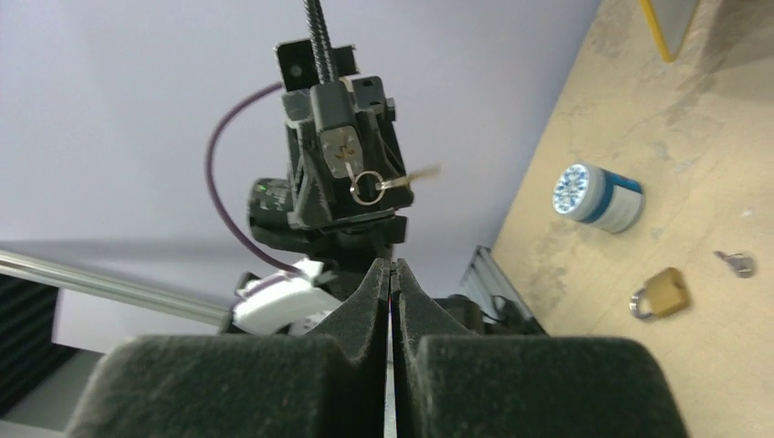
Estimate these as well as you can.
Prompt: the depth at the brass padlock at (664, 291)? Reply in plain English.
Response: Looking through the camera, the brass padlock at (664, 291) is about 35 cm away.

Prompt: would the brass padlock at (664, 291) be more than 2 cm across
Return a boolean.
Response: true

